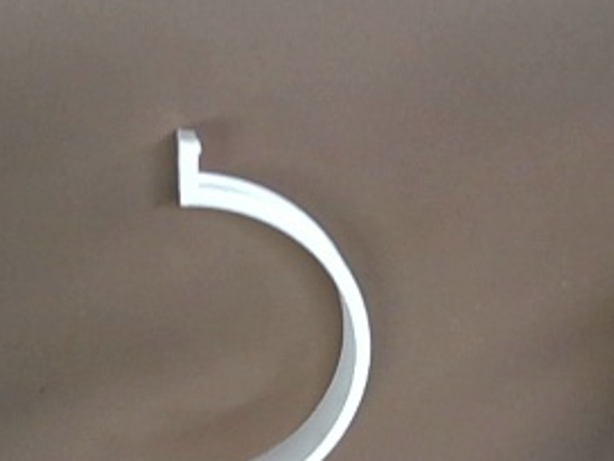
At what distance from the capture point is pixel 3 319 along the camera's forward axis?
0.37 m

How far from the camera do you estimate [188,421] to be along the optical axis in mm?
404

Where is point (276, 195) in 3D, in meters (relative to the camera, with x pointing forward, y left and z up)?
(0.372, 0.013, 0.014)

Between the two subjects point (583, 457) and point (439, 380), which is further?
point (583, 457)

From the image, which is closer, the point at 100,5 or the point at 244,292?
the point at 100,5

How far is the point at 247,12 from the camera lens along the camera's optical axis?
352 millimetres

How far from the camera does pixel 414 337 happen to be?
0.41 metres

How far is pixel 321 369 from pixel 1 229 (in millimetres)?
155

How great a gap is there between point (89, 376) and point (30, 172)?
9.4 cm

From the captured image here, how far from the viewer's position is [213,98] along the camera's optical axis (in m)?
0.36

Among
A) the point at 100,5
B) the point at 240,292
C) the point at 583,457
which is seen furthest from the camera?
the point at 583,457

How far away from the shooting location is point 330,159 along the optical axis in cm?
37.7

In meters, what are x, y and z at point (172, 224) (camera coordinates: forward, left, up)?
(0.373, 0.057, 0.002)

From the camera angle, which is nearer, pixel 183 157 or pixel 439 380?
pixel 183 157

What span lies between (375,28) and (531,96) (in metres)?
0.08

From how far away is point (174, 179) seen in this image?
14.44 inches

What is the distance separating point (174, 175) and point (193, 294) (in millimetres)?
54

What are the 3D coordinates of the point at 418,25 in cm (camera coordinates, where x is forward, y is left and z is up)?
(36.6, -4.6, 8.3)

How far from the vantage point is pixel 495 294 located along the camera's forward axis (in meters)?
0.41

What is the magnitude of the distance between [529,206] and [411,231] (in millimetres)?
56

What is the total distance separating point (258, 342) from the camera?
15.67 inches

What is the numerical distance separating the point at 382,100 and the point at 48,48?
0.14m

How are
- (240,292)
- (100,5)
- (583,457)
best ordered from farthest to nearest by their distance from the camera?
(583,457) > (240,292) > (100,5)
